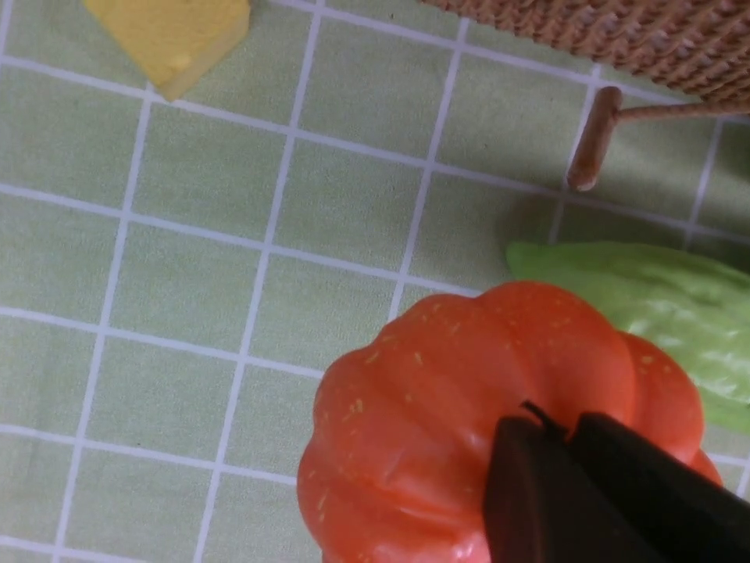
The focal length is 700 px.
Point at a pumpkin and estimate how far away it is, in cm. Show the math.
Position in the image: (439, 391)
Edges: (297, 486), (667, 356)
Size in pixels = sqrt((667 - 297)^2 + (486 - 356)^2) = 392 px
True size: about 7.2 cm
Depth = focal length * true size / size in pixels = 700 * 7.2 / 392 = 12.9 cm
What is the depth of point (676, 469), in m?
0.095
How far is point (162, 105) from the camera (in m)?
0.229
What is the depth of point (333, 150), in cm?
23.5
